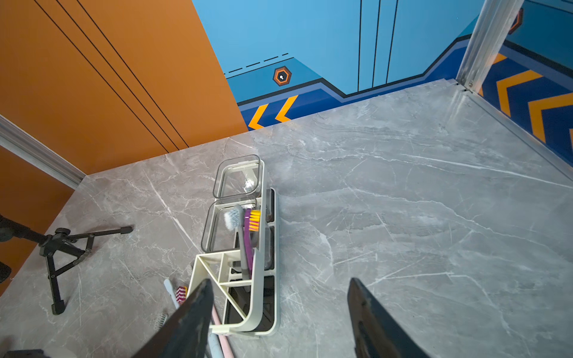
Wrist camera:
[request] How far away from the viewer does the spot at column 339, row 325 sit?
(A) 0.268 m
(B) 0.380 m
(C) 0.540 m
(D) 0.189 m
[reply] A
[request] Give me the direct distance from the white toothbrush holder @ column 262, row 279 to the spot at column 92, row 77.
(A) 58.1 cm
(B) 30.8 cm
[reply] A
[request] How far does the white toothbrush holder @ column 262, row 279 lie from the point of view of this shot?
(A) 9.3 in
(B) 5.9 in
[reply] A
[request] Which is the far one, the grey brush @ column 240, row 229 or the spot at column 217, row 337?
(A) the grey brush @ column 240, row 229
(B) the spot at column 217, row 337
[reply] B
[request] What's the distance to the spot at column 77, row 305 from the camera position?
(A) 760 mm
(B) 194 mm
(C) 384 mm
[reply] C
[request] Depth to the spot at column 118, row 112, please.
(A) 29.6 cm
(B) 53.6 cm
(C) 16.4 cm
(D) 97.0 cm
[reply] B
